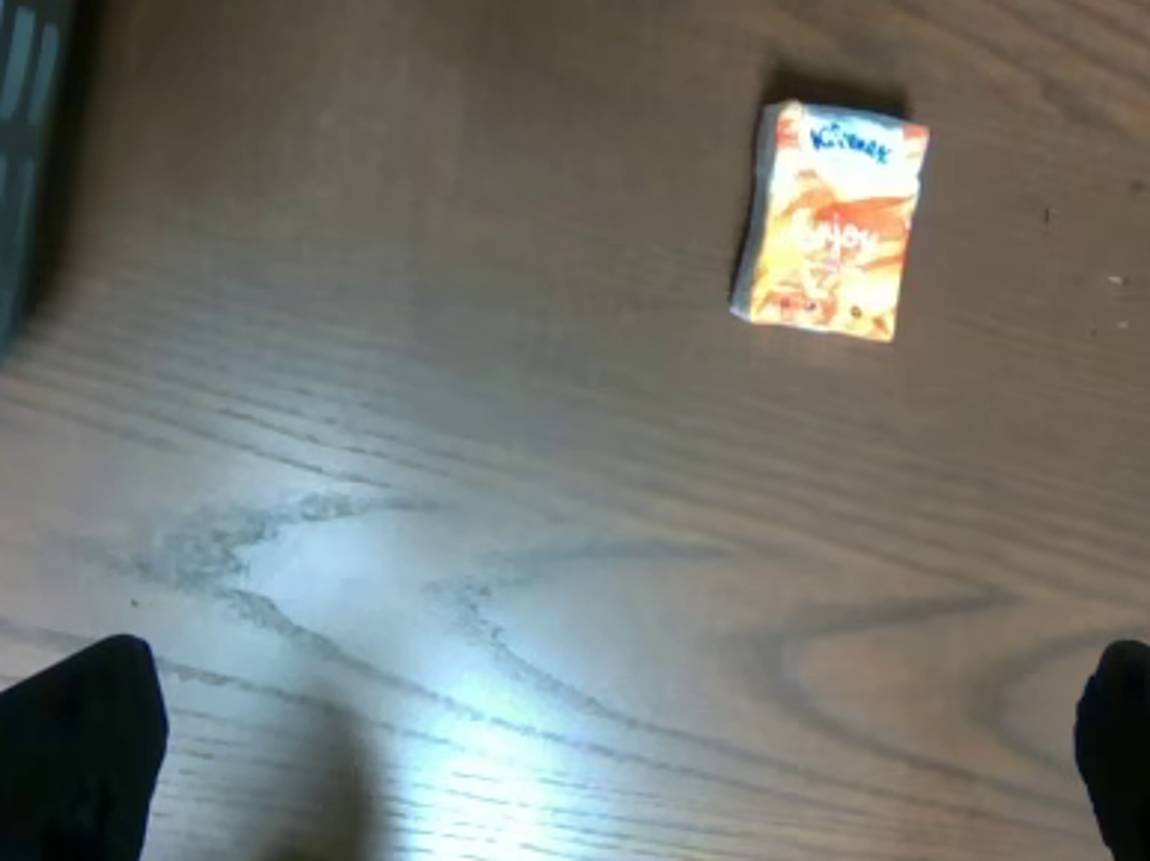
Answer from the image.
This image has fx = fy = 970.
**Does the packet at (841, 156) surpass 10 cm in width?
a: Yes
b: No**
b

